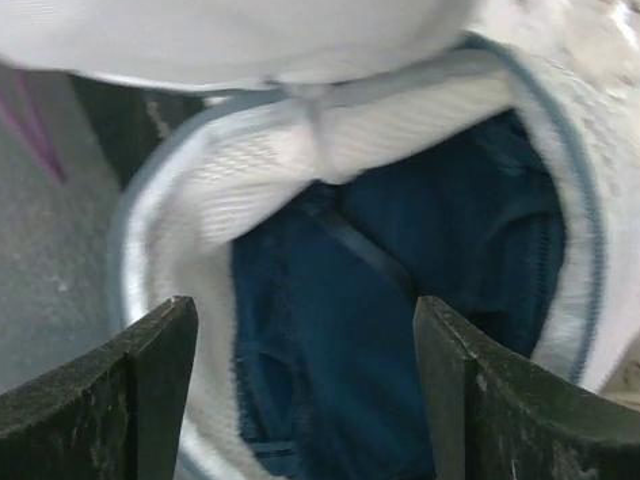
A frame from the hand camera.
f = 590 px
distance between pixel (x=152, y=166) and pixel (x=96, y=223) (inches)	9
pixel (x=60, y=229) rearward offset from pixel (x=507, y=280) (inches)	10
sensor-to-pixel (x=96, y=235) distance (inches)	17
